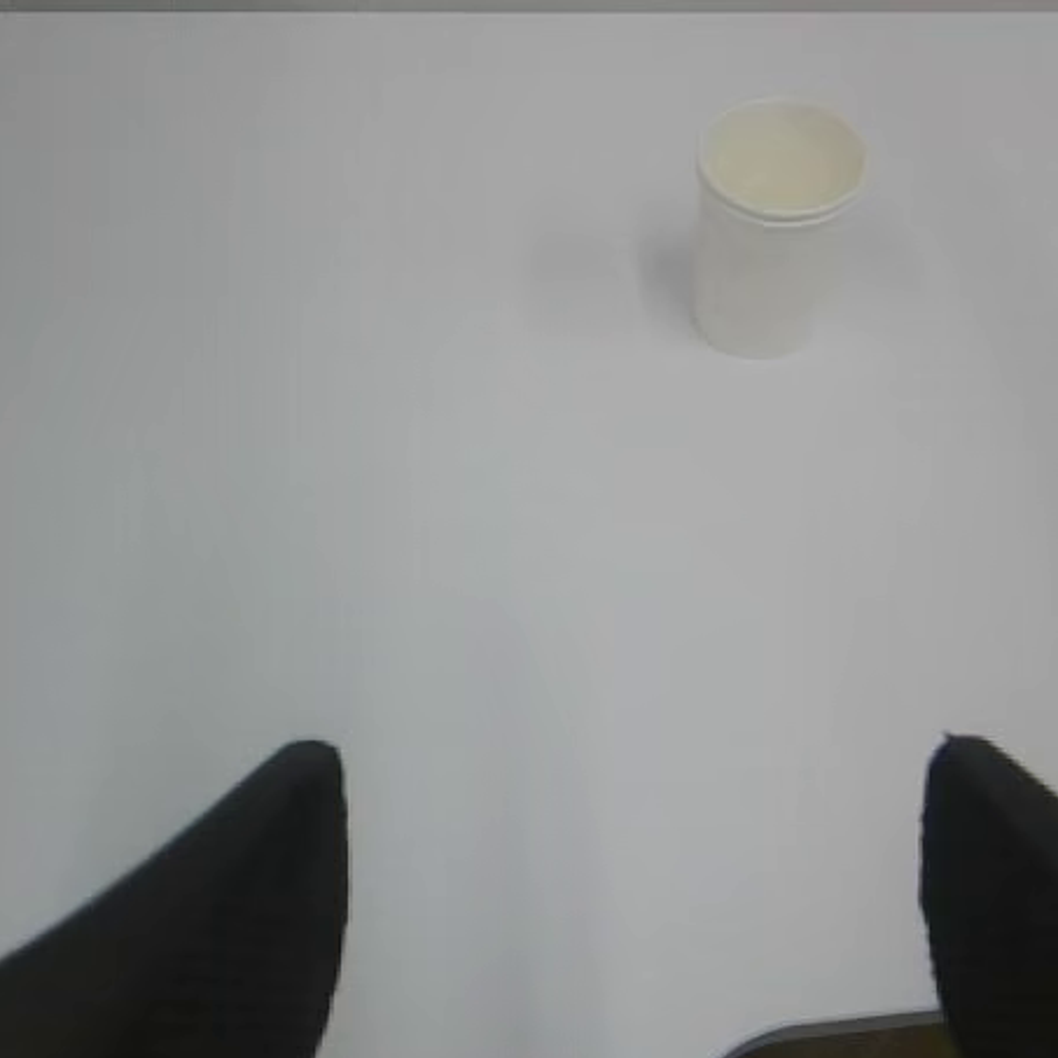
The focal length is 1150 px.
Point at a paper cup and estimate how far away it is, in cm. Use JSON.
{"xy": [776, 225], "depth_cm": 43.9}
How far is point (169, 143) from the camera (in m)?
0.576
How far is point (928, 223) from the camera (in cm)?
57.2
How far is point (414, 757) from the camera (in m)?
0.382
